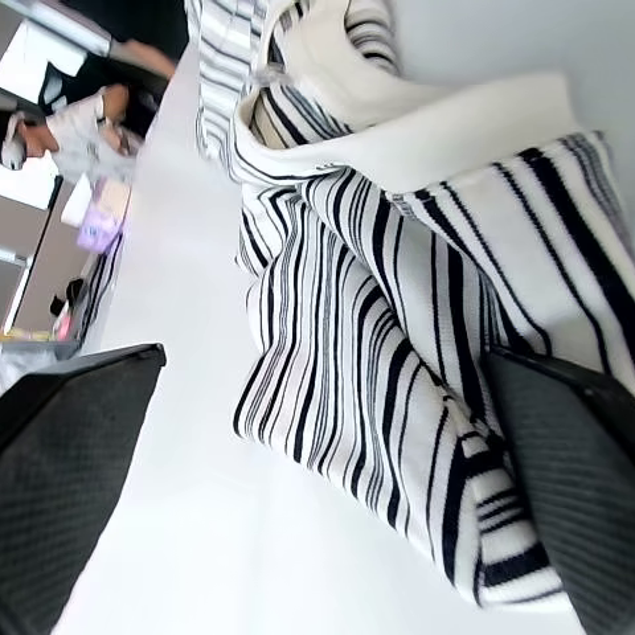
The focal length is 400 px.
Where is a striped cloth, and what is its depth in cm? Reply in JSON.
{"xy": [413, 398], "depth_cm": 10.2}
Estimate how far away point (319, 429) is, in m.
0.124
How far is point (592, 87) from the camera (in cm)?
10.7
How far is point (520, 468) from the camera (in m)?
0.079
